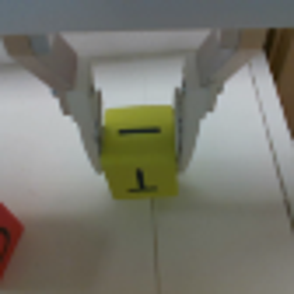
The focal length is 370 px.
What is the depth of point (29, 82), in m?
0.26
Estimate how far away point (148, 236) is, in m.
0.20
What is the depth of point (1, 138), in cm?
23.8
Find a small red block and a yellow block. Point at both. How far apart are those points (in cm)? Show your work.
Small red block: pixel (12, 229), depth ~ 19.1 cm
Yellow block: pixel (138, 159), depth ~ 17.3 cm
Difference in the image plane ~ 7.5 cm
Depth difference = 19.1 - 17.3 = 1.8 cm
Distance = sqrt(difference in the image plane**2 + depth difference**2) = sqrt(7.5**2 + 1.8**2) = 7.7 cm
